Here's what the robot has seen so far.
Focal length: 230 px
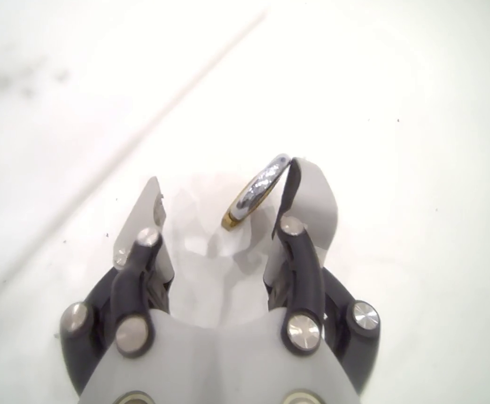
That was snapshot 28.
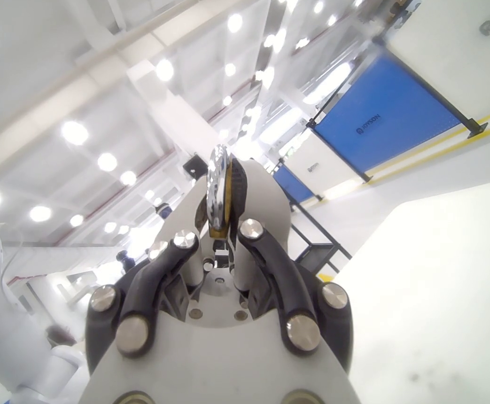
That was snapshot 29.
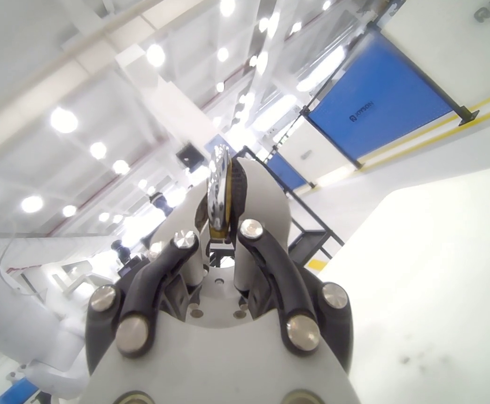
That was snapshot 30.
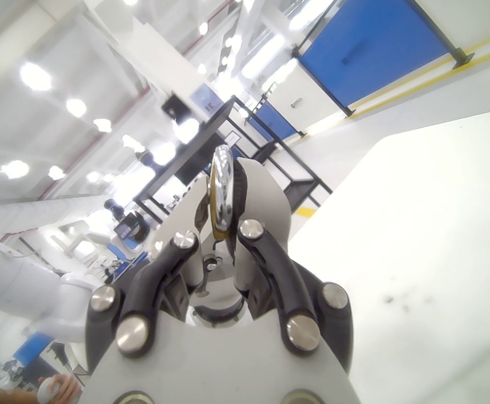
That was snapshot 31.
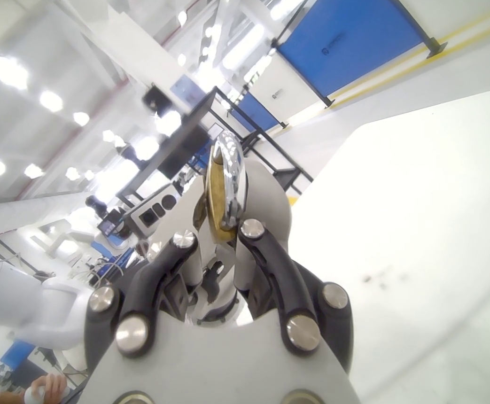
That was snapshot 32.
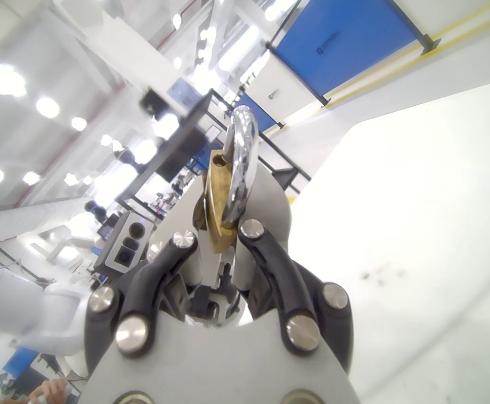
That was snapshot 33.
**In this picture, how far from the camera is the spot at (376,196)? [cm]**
41.1 cm

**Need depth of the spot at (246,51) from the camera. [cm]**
437.3 cm

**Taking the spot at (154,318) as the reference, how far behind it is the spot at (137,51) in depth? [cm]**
182.1 cm

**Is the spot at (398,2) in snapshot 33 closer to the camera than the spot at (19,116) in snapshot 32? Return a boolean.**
True

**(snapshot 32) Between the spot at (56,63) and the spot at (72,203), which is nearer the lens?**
The spot at (56,63)

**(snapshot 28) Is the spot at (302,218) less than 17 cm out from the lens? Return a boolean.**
True

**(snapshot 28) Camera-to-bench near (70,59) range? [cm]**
14.7 cm

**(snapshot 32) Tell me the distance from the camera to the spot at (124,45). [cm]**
185.5 cm

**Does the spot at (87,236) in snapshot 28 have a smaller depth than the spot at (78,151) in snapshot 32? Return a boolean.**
True

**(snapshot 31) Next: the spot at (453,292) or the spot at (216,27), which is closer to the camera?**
The spot at (453,292)

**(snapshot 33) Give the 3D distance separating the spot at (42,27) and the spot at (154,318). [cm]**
307.3 cm

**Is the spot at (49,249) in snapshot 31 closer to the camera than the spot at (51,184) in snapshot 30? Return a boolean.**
False

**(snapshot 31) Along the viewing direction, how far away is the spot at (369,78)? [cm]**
246.0 cm

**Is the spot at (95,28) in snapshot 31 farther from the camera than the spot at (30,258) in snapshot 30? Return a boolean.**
False

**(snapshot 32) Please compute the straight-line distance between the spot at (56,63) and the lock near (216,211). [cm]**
338.5 cm

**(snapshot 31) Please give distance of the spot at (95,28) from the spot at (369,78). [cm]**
301.5 cm

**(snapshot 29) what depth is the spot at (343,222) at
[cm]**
280.9 cm

